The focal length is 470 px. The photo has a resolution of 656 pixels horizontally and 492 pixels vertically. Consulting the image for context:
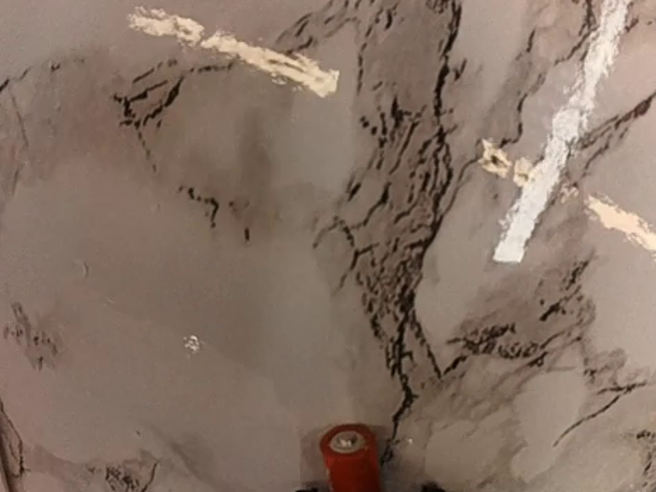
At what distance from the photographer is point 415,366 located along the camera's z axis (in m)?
0.080

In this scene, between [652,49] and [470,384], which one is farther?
[470,384]

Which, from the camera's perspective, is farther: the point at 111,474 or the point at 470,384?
the point at 111,474

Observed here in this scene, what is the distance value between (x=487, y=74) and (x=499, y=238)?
26 mm

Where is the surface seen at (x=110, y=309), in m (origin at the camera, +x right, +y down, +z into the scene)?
(-0.043, 0.012, 0.085)

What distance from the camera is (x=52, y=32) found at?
0.071 meters

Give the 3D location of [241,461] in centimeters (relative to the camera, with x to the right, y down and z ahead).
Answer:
(-1.9, 4.5, 9.2)

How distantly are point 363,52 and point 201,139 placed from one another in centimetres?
2.9

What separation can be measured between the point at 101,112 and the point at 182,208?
0.023 metres

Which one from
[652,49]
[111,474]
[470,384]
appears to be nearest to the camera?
[652,49]

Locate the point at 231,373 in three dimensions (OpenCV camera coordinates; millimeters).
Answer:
(-18, 24, 85)

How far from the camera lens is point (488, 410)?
8.1cm

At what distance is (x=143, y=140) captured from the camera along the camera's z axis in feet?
0.244

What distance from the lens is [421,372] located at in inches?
3.15

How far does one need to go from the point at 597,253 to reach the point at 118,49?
0.087 meters

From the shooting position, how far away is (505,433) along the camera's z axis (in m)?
0.082

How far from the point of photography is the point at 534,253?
0.233ft

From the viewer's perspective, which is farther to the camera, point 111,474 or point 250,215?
point 111,474

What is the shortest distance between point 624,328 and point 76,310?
4.14 inches

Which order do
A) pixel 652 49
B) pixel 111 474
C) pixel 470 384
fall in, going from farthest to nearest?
1. pixel 111 474
2. pixel 470 384
3. pixel 652 49

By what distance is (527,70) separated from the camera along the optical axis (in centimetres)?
6.3

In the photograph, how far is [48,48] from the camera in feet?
0.235
